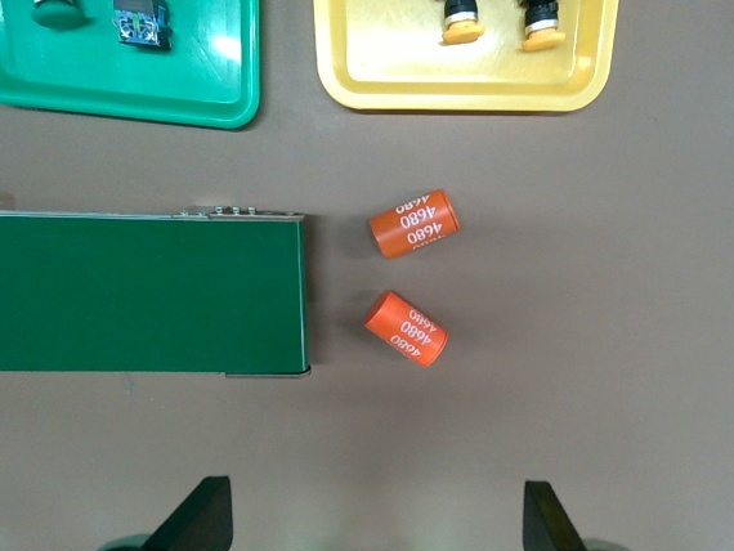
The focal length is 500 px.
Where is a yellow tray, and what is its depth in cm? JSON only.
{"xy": [384, 58], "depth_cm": 46.3}
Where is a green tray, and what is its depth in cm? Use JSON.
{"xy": [201, 83], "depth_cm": 46.2}
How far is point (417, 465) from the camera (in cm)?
62.0
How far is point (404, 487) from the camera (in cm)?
63.1
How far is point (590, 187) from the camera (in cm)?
51.3
